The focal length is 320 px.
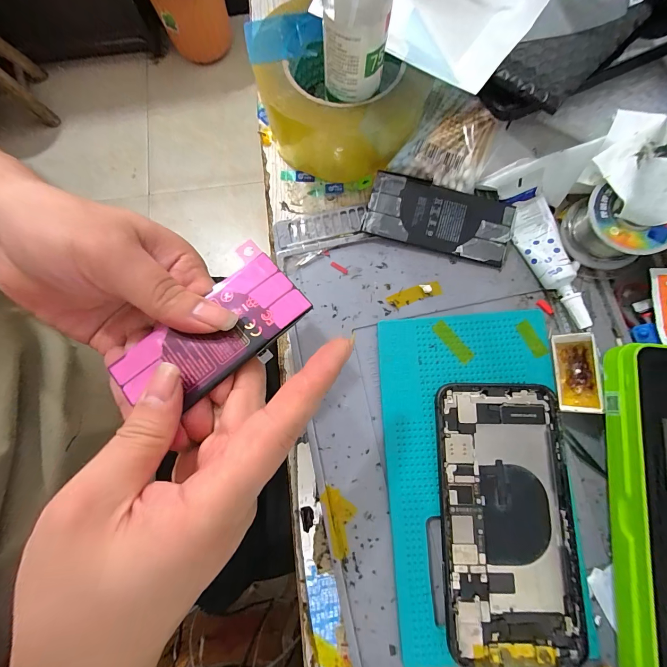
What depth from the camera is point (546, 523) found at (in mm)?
186

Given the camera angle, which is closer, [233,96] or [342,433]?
[342,433]

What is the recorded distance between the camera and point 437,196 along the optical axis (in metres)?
0.221

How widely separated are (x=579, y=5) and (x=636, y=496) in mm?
287

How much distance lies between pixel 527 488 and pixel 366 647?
130mm

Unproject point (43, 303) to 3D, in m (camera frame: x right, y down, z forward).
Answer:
(-0.153, -0.016, 0.167)

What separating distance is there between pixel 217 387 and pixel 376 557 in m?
0.139

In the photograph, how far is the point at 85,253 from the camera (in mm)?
139

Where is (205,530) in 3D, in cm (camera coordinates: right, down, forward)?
(-4.5, 6.9, 11.1)

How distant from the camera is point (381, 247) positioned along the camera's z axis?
22.6 cm

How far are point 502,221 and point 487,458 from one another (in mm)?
158

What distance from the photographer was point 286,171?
0.804 ft

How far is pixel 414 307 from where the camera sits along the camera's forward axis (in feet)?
0.719

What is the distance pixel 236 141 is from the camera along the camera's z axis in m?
1.113

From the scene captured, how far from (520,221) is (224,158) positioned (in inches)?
46.13

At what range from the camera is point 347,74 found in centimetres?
19.2

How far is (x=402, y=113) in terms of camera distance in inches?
7.97

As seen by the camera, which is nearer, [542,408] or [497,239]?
[542,408]

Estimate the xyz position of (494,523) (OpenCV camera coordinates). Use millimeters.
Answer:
(95, 112, 187)

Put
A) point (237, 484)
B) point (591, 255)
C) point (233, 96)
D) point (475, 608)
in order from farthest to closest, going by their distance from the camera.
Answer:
point (233, 96) > point (591, 255) > point (475, 608) > point (237, 484)

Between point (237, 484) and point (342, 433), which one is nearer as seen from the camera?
point (237, 484)

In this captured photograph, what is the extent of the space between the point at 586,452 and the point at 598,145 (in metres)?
0.193

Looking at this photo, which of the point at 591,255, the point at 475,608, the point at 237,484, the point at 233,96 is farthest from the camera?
the point at 233,96
